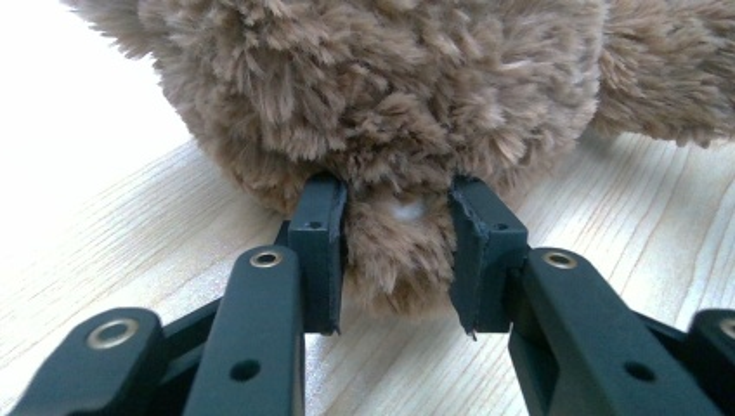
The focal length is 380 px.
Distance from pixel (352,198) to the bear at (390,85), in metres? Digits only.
0.029
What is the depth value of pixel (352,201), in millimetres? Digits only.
96
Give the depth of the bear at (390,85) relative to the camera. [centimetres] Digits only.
8.7
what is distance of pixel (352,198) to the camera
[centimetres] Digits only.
9.7
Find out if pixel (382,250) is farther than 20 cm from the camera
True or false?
false
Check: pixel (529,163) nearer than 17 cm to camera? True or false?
true
